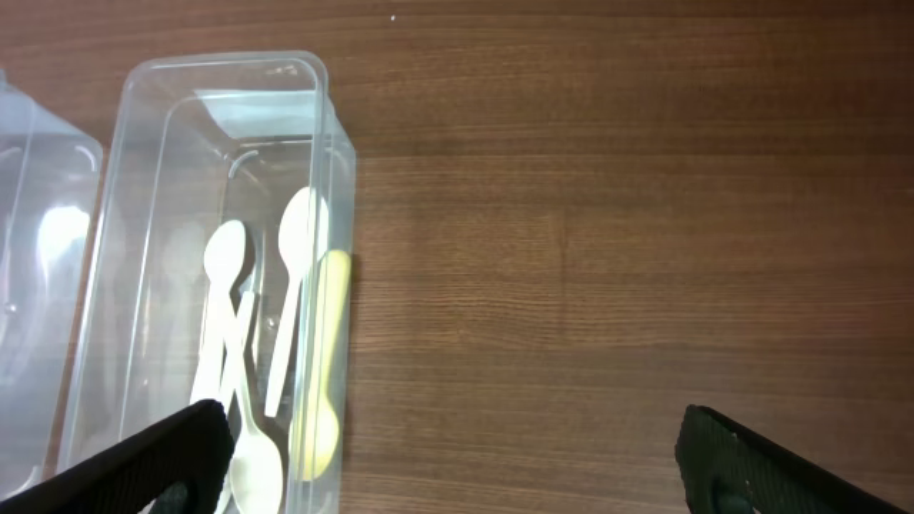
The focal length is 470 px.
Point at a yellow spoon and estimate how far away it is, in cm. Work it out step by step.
Position in the image: (319, 433)
Endpoints: (307, 480), (345, 252)
Size in pixels = sqrt((345 - 307)**2 + (480 - 252)**2) = 231 px
Real size ~ 15.6 cm
Distance from the camera = focal length * real size / size in pixels = 470 * 15.6 / 231 = 31.7 cm
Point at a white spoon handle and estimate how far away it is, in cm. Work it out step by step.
Position in the image: (274, 364)
Endpoints: (268, 416), (296, 277)
Size in pixels = sqrt((296 - 268)**2 + (416 - 277)**2) = 142 px
Real size ~ 10.2 cm
Distance from the camera = focal length * real size / size in pixels = 470 * 10.2 / 142 = 33.8 cm
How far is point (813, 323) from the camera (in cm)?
31.6
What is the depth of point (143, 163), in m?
0.30
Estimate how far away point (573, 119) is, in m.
0.36
